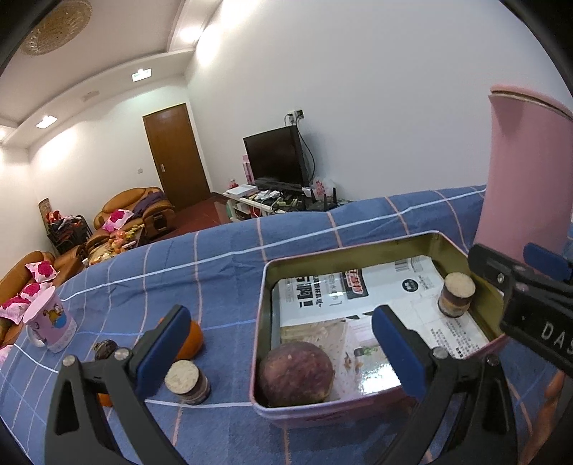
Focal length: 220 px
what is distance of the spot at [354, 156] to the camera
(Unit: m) ~1.183 m.
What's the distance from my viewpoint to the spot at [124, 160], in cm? ~305.2 cm.
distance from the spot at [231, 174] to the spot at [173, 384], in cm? ~318.5 cm.
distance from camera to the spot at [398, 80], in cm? ~70.3 cm.
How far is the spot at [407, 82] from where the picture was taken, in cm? ~67.3 cm.
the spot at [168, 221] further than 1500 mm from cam Yes.
